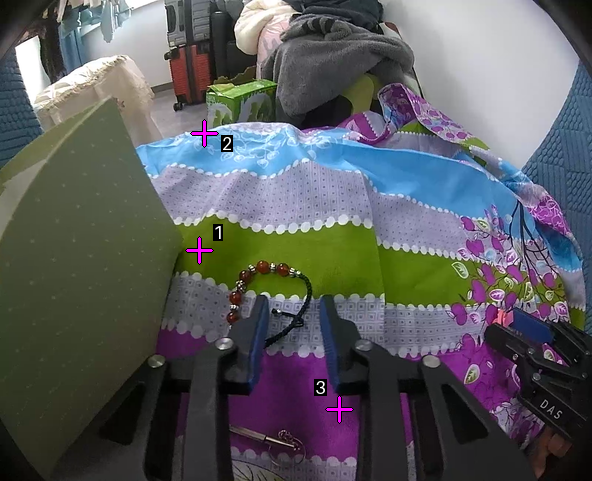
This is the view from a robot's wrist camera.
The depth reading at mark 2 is 0.207m.
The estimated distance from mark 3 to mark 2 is 0.262m.
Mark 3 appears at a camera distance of 0.094m.
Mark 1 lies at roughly 0.137m from the camera.
